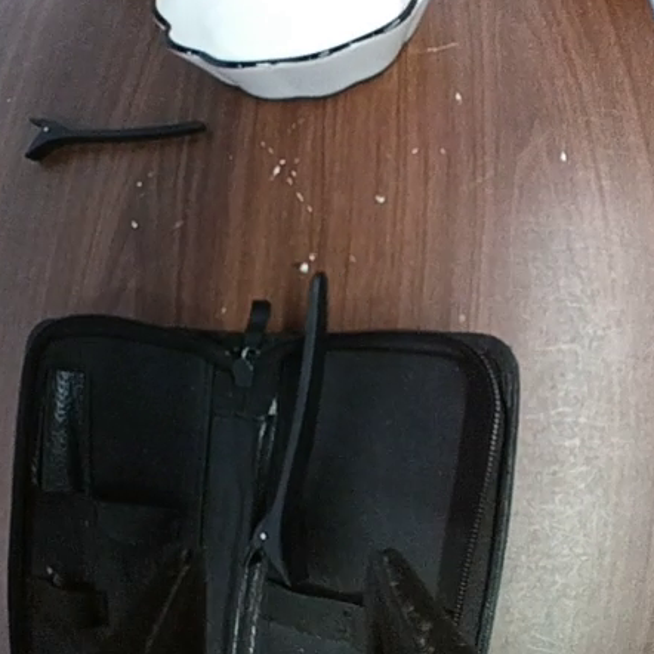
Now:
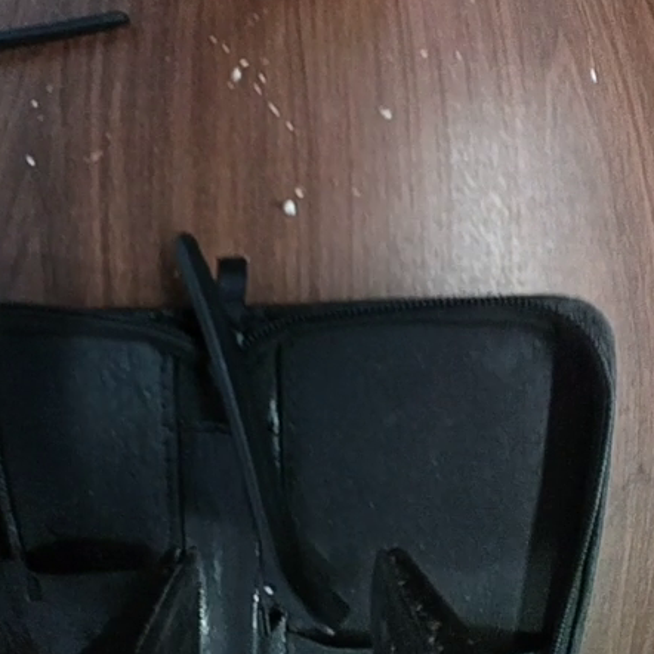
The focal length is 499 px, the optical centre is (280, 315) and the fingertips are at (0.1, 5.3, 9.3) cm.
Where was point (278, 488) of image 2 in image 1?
[271, 464]
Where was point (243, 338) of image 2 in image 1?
[259, 352]
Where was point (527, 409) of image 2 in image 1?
[447, 419]
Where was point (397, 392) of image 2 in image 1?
[357, 399]
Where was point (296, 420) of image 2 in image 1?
[288, 415]
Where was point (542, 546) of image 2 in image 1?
[454, 527]
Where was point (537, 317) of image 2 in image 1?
[457, 349]
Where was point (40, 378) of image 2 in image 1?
[123, 369]
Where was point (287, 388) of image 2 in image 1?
[284, 391]
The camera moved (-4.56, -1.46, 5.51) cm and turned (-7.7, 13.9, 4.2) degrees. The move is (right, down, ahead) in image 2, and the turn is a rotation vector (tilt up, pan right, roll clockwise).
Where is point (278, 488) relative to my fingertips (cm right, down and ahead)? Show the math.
Same point in image 1: (271, 464)
Lens distortion: small
With the camera's turn undone = (271, 464) rotated by (7.7, -13.9, -4.2) degrees = (158, 401)
Shift in x = 158 - 278 = -120 px
Pixels from centre = 158 - 280 = -122 px
Depth = (focal length * move right - pixels from centre * move ahead) / shift = (499 * (-4.56) - (-122) * 5.51) / (-120) = (-2275.44 - (-672.22)) / (-120) = -1603.22 / (-120) = 13.4 cm
Right of the camera ≈ -0.1 cm
Down from the camera ≈ 4.9 cm
Offset = (right, down, depth) - fingertips = (-0.1, 4.9, 13.4) - (0.1, 5.3, 9.3) = (-0.2, -0.4, 4.1) cm
Is that point where the fingertips would close? no
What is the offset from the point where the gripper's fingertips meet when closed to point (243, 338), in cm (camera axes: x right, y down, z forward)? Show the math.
Same point in image 1: (259, 352)
Lens distortion: small
With the camera's turn undone = (259, 352) rotated by (7.7, -13.9, -4.2) degrees = (134, 291)
Shift in x = 134 - 243 = -109 px
Pixels from centre = 134 - 280 = -146 px
Depth = (focal length * move right - pixels from centre * move ahead) / shift = (499 * (-4.56) - (-146) * 5.51) / (-109) = (-2275.44 - (-804.46)) / (-109) = -1470.98 / (-109) = 13.5 cm
Right of the camera = (x - centre x) * depth / focal length = (243 - 280) * 13.5 / 499 = -1.0 cm
Down from the camera = (y - centre y) * depth / focal length = (338 - 315) * 13.5 / 499 = 0.6 cm
Offset = (right, down, depth) - fingertips = (-1.0, 0.6, 13.5) - (0.1, 5.3, 9.3) = (-1.1, -4.7, 4.2) cm
Is that point where the fingertips would close? no
